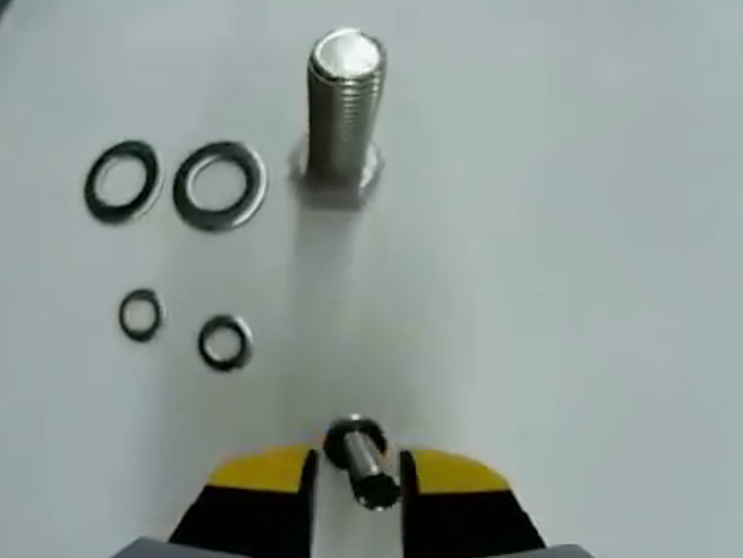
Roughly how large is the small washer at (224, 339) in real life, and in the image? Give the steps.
Physical span ≈ 1.9 cm
Endpoints: (224, 314), (224, 371)
Span in pixels = 371 - 314 = 57 px
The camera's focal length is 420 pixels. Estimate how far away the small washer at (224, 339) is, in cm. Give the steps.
Depth = focal length * physical span / span in pixels = 420 * 1.9 / 57 = 14.0 cm
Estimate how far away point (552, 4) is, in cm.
18.5
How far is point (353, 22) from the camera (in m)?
0.17
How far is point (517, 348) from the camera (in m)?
0.14
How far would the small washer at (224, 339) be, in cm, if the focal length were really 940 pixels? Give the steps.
Depth = focal length * physical span / span in pixels = 940 * 1.9 / 57 = 31.3 cm
